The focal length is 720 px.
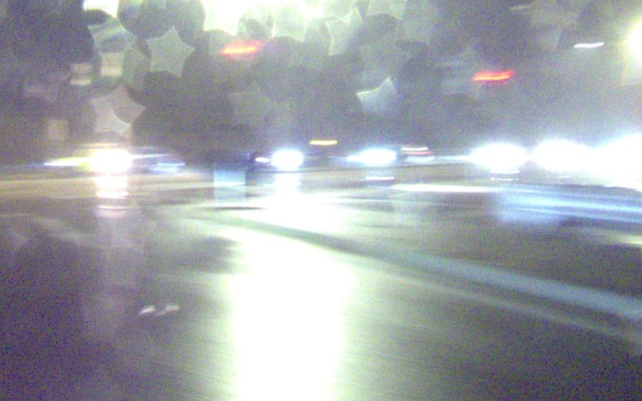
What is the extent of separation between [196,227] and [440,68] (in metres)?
12.5

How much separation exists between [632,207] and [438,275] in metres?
1.89

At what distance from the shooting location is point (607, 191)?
25.3 ft

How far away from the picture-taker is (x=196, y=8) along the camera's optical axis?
1516cm

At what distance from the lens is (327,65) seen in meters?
69.5

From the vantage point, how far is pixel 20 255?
31.8 feet

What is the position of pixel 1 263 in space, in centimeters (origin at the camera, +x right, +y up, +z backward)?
(-416, -83, -890)

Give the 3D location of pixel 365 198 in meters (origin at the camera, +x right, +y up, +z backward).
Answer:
(1.13, 0.07, -20.23)

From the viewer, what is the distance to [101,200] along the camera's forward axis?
20.0m

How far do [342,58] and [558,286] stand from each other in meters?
65.2

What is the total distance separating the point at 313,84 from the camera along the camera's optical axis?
227 ft

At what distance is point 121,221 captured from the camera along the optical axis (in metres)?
14.2

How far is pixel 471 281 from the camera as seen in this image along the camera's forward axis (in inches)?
334

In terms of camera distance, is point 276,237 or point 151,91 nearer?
point 276,237

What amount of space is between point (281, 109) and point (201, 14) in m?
20.7

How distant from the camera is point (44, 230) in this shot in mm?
12812

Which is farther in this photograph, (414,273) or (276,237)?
(276,237)

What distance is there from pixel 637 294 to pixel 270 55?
10.3 meters

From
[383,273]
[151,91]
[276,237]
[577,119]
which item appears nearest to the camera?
[383,273]

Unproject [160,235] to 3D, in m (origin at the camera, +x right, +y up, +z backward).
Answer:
(-2.60, -0.58, -11.52)

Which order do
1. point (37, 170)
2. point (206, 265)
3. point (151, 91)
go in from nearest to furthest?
point (206, 265)
point (37, 170)
point (151, 91)

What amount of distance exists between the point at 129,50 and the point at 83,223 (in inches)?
1915
